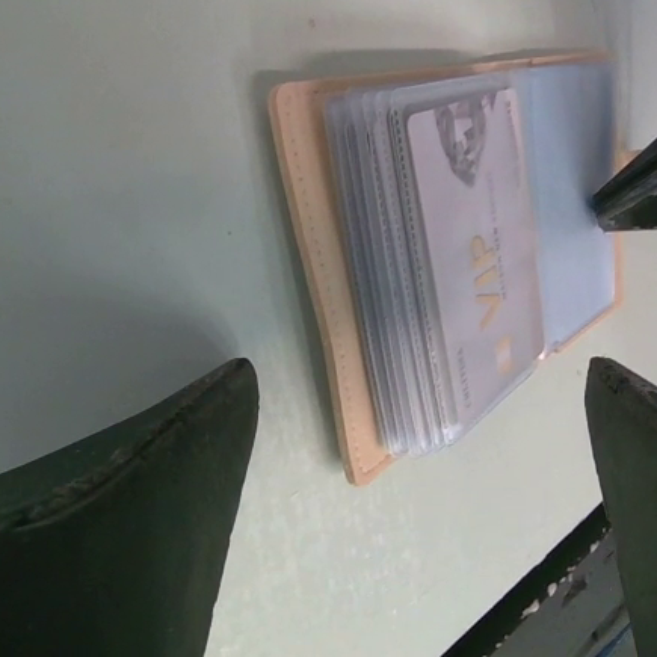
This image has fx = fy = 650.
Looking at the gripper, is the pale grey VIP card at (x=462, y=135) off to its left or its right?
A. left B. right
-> B
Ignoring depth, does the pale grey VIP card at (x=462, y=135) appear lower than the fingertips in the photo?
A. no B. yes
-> A
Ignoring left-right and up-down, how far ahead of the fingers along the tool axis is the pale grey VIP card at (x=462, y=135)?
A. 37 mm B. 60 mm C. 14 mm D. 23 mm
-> B
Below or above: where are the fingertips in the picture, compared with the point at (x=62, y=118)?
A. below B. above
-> A
